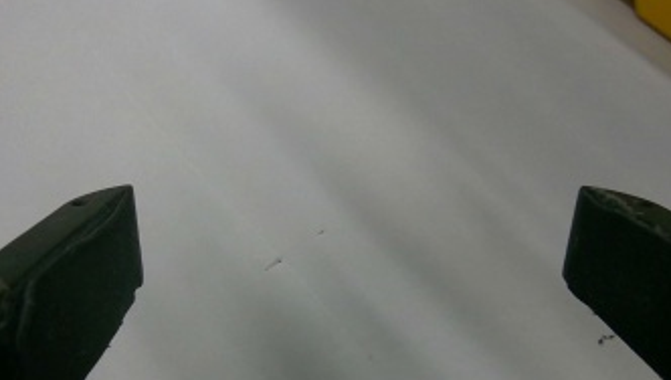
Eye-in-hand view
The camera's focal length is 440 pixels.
Tell me how far into the scene the spot at pixel (39, 166) sits, measured from the camera.
It's about 0.149 m away.

Please tell me the depth of the spot at pixel (207, 134) as seen from the camera.
0.162 m from the camera.

How far is it from the spot at pixel (39, 166) over to the spot at pixel (211, 259)?
Around 0.070 m.

Tell me how far into the scene the spot at pixel (211, 259) sits, measured from the camera.
It's 0.145 m away.

What's the depth of the spot at pixel (231, 233) in this frame?
It's roughly 0.149 m from the lens.

Work out how far the spot at pixel (558, 259) is from the camera's viewpoint.
About 0.161 m from the camera.

How distant is the spot at pixel (558, 259) from the spot at pixel (536, 87)?
Roughly 0.074 m.

How much is the distance from the spot at pixel (207, 134) to the spot at pixel (231, 233)?
Looks like 0.040 m.

